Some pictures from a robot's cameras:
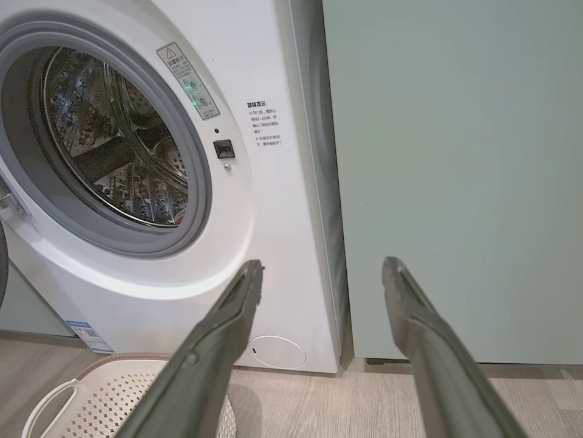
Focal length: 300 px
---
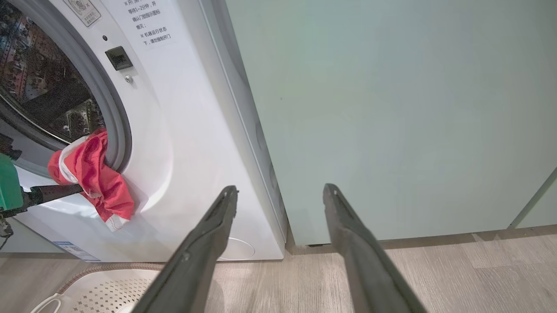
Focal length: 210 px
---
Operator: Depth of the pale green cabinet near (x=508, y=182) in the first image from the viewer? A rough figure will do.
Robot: 31 centimetres
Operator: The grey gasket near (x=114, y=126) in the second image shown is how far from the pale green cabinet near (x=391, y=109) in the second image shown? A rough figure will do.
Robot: 36 centimetres
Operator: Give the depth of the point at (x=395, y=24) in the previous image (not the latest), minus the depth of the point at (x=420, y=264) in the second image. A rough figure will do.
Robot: -20 centimetres
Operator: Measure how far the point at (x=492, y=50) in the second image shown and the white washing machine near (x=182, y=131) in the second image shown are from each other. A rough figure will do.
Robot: 35 centimetres
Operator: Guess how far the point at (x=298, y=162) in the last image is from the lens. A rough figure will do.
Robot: 30 centimetres
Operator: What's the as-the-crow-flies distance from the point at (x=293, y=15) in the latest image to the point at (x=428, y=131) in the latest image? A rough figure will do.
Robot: 21 centimetres
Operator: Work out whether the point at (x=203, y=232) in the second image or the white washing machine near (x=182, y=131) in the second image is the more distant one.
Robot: The white washing machine near (x=182, y=131) in the second image
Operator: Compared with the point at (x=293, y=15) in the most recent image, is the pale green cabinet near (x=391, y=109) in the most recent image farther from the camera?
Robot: Yes
